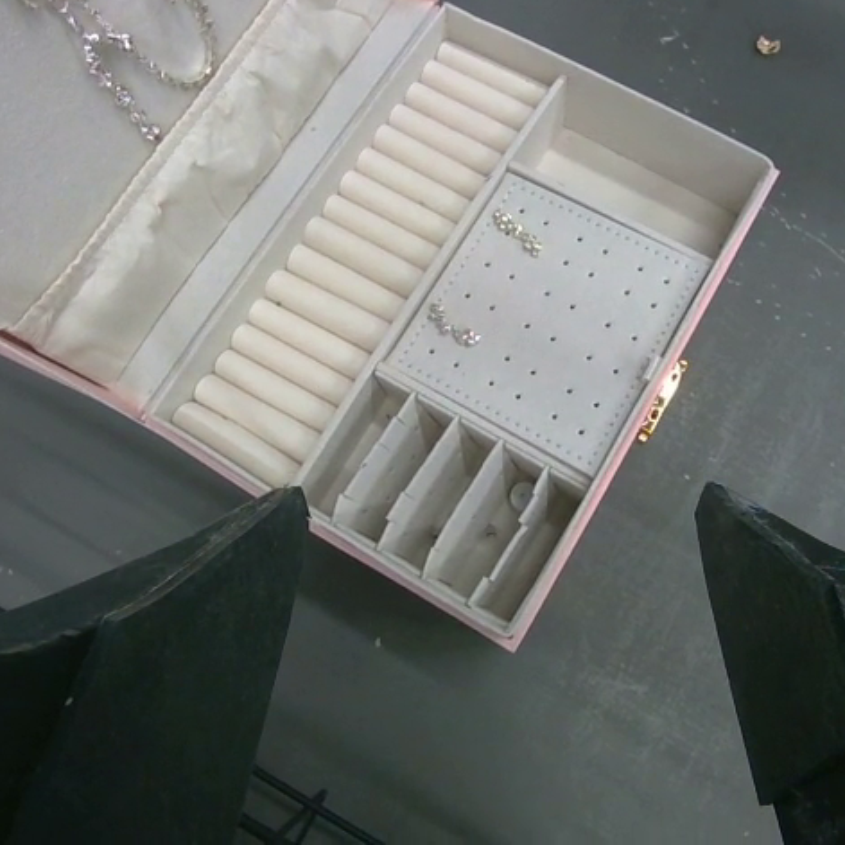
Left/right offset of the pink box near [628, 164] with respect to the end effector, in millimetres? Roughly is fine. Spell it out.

right by sixty-two millimetres

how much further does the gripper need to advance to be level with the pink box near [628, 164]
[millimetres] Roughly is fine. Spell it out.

two hundred thirty millimetres

